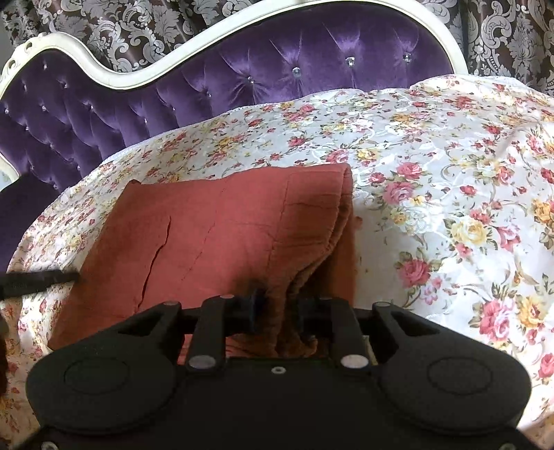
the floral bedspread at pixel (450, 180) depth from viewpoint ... 19.0 cm
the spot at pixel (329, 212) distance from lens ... 15.2 cm
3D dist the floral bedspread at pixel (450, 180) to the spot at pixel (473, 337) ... 13.8 cm
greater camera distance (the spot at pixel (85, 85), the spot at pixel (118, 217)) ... the spot at pixel (85, 85)
